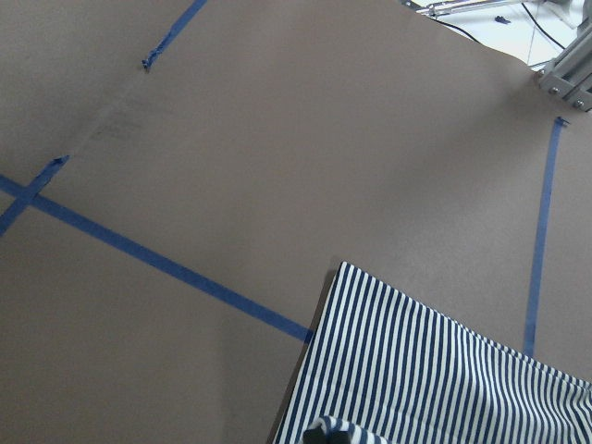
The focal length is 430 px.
nearer item, point (4, 145) vs point (435, 160): point (4, 145)
nearer to lens (point (137, 340) / point (179, 142)): point (137, 340)
point (448, 391) depth value (mm): 319
point (569, 138) observed depth (mm): 476
distance camera to point (227, 265) (mm): 325
